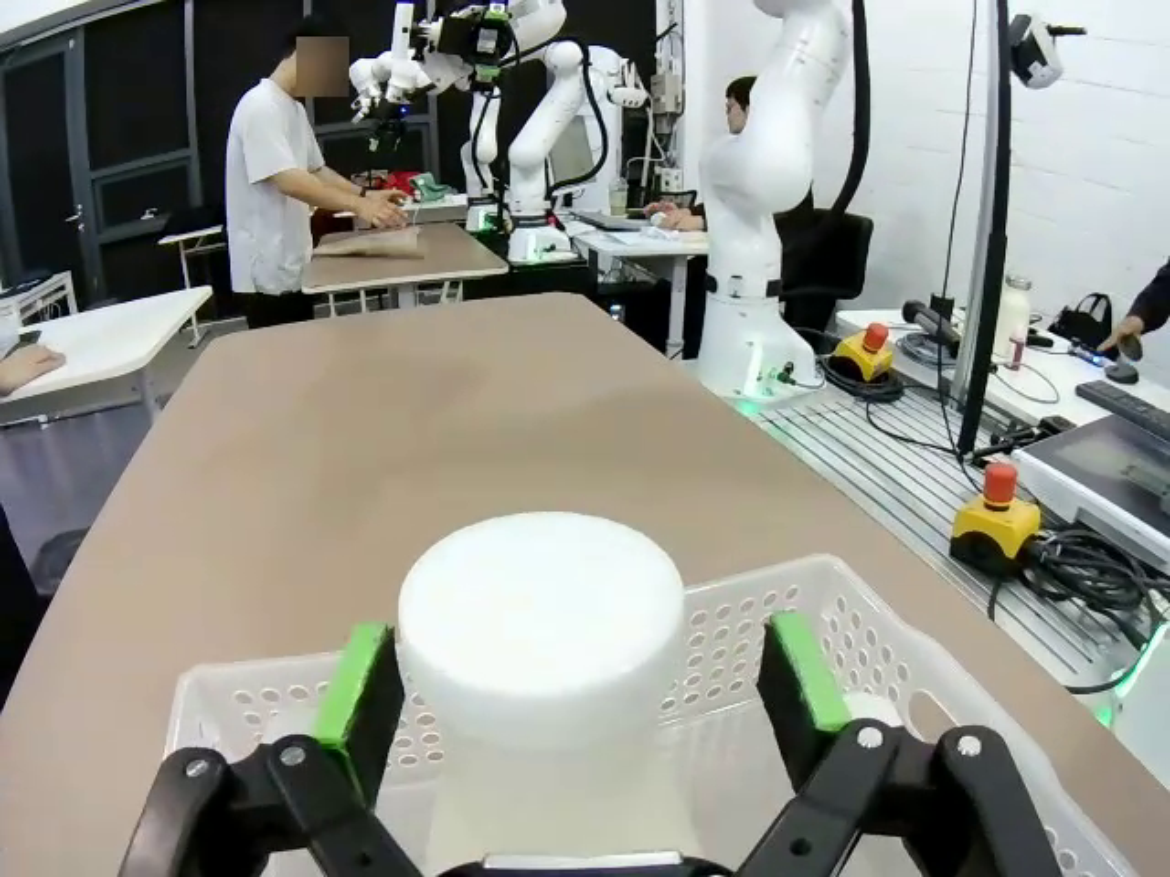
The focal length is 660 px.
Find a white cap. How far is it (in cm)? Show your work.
Position in the image: (542, 620)
Endpoints: (399, 631), (682, 631)
Size in pixels = 682 - 399 = 283 px
Physical size ≈ 5.1 cm
Distance = focal length × physical size / size in pixels = 660 × 5.1 / 283 = 11.9 cm
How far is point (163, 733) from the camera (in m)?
0.271
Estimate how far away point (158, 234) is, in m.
4.012
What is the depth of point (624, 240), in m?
2.104
